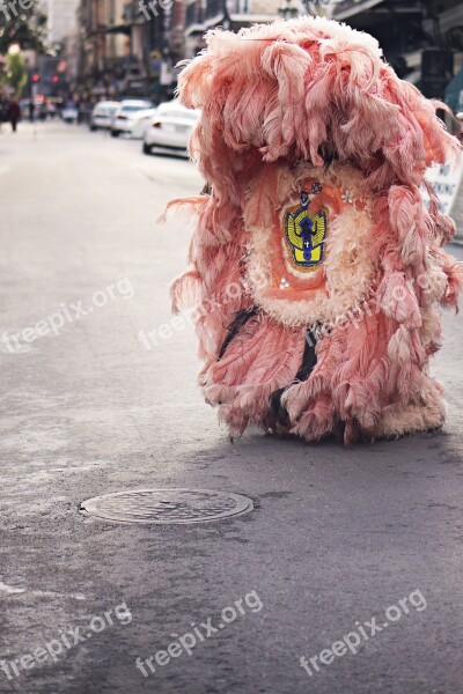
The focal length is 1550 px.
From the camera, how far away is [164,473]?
6.19 meters

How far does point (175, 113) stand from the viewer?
41.5 m

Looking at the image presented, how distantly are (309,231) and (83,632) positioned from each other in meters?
2.97

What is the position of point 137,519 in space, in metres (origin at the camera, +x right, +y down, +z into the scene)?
(-0.33, 0.61, 5.43)

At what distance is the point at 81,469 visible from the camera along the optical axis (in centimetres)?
631

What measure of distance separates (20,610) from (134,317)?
658 centimetres

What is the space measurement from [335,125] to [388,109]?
0.76 feet

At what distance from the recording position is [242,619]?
14.2 feet

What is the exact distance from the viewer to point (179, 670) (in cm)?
395

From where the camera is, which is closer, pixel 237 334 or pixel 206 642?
pixel 206 642

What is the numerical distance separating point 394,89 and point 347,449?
152cm

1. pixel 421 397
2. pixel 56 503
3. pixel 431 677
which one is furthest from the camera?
pixel 421 397

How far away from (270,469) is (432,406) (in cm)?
101

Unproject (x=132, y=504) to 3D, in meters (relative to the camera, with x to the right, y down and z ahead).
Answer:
(-0.36, 0.58, 5.66)

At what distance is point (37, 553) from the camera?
16.5 ft

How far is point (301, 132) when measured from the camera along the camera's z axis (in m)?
6.35

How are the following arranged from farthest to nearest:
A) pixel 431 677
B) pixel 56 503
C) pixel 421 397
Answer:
pixel 421 397 > pixel 56 503 > pixel 431 677

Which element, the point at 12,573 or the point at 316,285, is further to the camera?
the point at 316,285

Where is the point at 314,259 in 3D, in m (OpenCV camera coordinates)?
(0.36, -0.39, 6.83)

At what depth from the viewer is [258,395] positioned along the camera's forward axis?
661cm

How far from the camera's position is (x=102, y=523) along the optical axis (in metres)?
5.41

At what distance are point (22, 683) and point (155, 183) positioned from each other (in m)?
23.2

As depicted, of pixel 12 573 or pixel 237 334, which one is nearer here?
pixel 12 573
